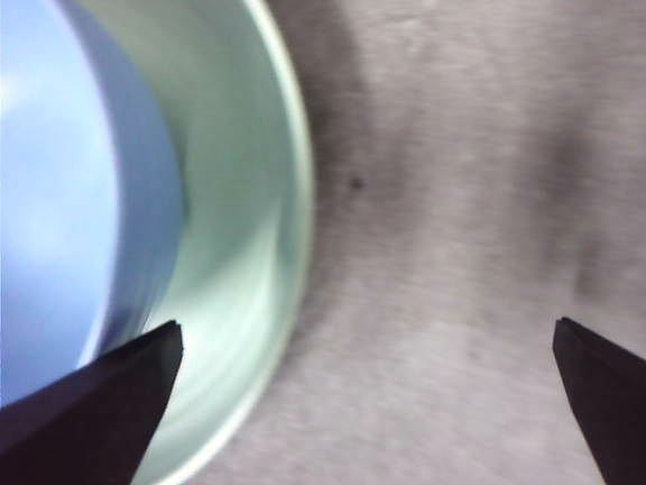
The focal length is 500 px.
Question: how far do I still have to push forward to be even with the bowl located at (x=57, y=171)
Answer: 2.1in.

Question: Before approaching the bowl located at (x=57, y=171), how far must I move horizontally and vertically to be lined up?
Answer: 4.0in left, then 1.0in up.

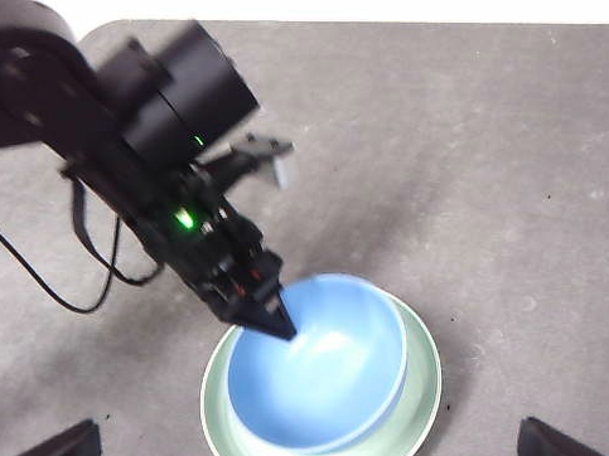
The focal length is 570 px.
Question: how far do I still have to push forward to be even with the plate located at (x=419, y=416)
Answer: 10.8in.

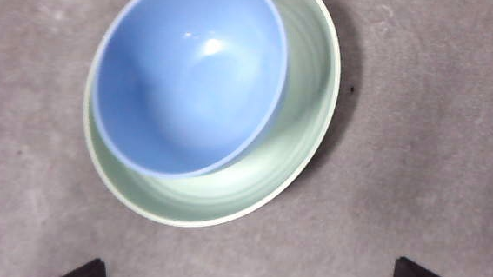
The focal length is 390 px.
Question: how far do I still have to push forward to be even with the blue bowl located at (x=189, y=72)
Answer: 8.5in.

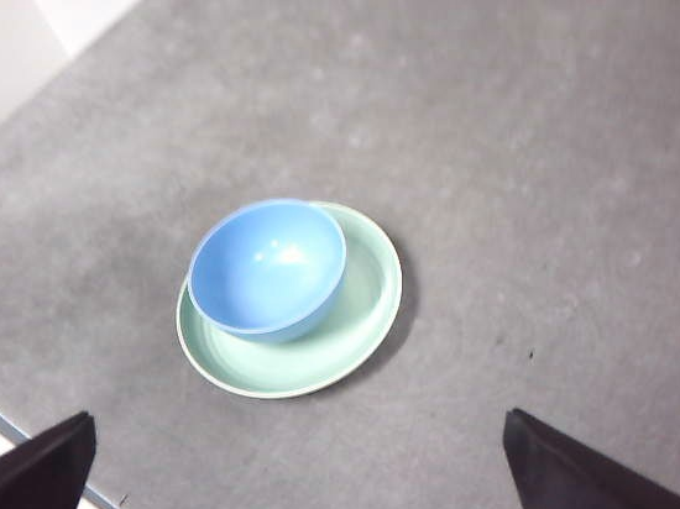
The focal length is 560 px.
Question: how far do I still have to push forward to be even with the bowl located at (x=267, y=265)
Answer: 14.9in.

